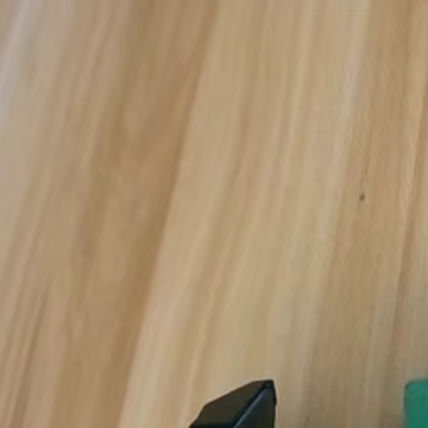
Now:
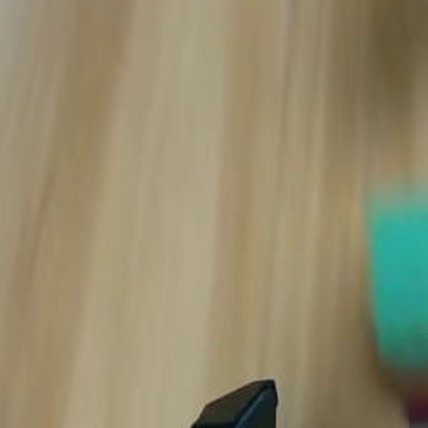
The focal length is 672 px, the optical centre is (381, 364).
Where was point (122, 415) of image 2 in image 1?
[283, 132]
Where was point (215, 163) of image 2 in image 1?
out of view
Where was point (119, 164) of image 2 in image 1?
out of view
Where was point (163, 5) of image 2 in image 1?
out of view
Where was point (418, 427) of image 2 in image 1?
out of view
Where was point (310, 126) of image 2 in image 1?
out of view
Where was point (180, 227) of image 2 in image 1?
out of view
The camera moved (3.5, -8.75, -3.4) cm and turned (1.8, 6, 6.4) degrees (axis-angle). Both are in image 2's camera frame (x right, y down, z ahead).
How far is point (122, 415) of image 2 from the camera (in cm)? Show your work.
In image 1: (283, 132)
Lens distortion: small
Corrected for the turn = (283, 132) rotated by (-1.8, -6, -6.4) degrees = (187, 167)
Disparity in y = 167 - 415 = -248 px
Pixels from centre = 167 - 364 = -197 px
Depth = (focal length * move down - pixels from centre * move ahead) / disparity = (672 * (-8.75) - (-197) * (-3.4)) / (-248) = (-5880 - 669.8) / (-248) = -6549.8 / (-248) = 26.4 cm
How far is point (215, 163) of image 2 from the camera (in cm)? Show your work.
In image 1: out of view, so can't triangulate
Estimated depth ≈ 28.8 cm
